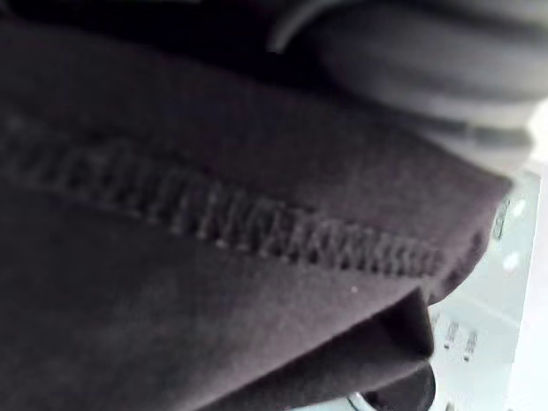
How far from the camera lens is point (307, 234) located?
6.3 cm

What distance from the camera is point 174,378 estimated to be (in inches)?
2.40

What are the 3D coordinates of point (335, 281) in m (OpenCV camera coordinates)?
(0.015, 0.019, 0.066)

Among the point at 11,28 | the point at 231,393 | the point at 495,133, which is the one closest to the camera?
the point at 11,28

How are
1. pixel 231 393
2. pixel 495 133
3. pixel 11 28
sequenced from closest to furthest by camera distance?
pixel 11 28 → pixel 495 133 → pixel 231 393

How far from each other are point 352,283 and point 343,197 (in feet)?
0.071

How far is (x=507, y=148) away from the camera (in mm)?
63

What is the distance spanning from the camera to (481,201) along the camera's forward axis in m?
0.062

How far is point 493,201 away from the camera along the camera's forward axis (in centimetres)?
6.3

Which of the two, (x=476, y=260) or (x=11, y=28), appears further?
(x=476, y=260)

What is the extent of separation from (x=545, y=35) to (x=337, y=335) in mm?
85

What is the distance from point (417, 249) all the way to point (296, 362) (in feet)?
0.166

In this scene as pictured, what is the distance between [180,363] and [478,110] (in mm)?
88

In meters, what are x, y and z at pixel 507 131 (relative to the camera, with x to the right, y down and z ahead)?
(0.055, -0.017, 0.061)

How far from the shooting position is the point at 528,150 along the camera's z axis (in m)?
0.064

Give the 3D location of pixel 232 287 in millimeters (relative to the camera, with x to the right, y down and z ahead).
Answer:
(-10, 19, 61)

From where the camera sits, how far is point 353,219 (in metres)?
0.064

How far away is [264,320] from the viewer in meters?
0.065

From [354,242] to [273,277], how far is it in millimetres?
21

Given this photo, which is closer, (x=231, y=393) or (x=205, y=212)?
(x=205, y=212)

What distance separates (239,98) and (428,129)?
44 mm

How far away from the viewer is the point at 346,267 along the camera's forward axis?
0.210ft
